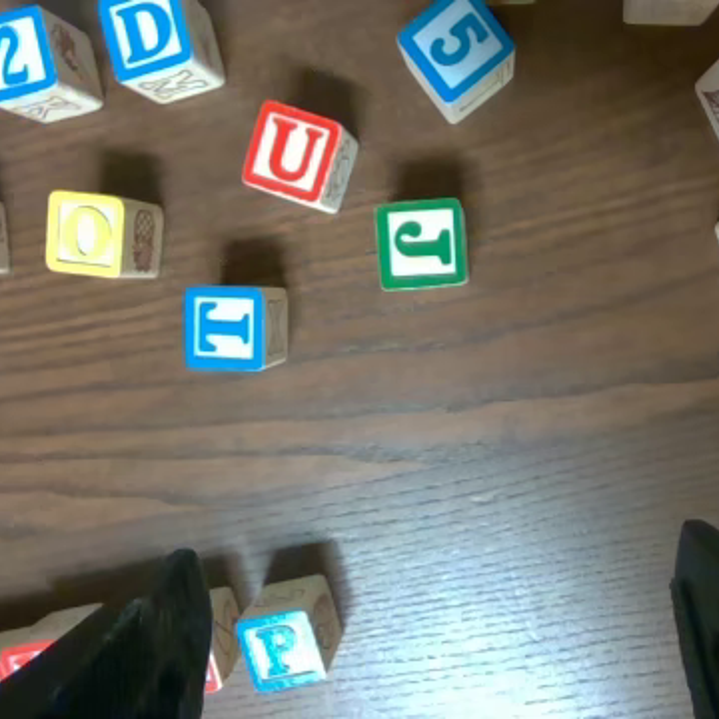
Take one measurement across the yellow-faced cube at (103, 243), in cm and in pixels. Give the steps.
Physical size: about 2.9 cm
Edges: (101, 276), (107, 197)
Apparent size = sqrt((107 - 101)^2 + (276 - 197)^2) = 79 px
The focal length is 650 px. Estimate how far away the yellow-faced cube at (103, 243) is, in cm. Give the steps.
Distance = focal length * physical size / apparent size = 650 * 2.9 / 79 = 23.9 cm
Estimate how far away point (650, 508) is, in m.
0.258
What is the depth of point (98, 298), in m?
0.273
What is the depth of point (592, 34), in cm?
24.0
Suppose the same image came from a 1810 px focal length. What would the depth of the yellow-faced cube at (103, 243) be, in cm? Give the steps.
Distance = focal length * physical size / apparent size = 1810 * 2.9 / 79 = 66.4 cm
